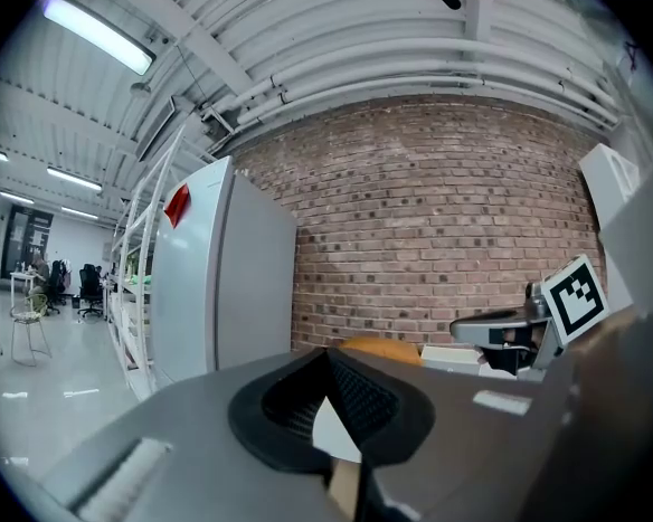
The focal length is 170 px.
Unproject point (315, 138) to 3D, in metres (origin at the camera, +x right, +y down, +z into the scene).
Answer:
(-0.083, -0.954, 1.152)

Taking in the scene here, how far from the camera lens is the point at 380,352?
62.6 centimetres

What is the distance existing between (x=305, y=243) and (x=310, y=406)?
967 mm

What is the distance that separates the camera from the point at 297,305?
97.5 cm

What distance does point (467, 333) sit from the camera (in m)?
0.17

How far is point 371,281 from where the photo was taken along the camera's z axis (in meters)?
0.85

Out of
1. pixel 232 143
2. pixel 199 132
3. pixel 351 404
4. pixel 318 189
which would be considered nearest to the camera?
pixel 351 404

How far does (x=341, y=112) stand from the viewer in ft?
3.68

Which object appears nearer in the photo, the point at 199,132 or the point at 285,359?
the point at 285,359

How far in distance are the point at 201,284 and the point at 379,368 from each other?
0.52 metres

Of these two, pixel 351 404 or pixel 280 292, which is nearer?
pixel 351 404

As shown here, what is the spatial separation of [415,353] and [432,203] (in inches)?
29.46

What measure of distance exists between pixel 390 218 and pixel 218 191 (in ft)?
2.61

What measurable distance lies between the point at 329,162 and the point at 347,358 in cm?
121.6

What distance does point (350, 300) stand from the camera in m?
0.87

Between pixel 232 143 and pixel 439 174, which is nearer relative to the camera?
pixel 439 174

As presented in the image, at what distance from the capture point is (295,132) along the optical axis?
124.4 cm

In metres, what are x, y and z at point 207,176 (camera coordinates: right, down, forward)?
(-0.425, -0.309, 0.501)

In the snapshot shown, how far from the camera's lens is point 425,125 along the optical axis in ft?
2.85

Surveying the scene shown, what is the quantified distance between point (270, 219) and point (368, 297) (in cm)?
61.4

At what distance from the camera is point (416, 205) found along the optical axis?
2.721 feet

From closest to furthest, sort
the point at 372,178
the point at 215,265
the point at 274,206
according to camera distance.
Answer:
the point at 215,265 < the point at 274,206 < the point at 372,178

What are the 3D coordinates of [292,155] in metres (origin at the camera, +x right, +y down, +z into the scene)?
(-0.265, -0.824, 1.196)
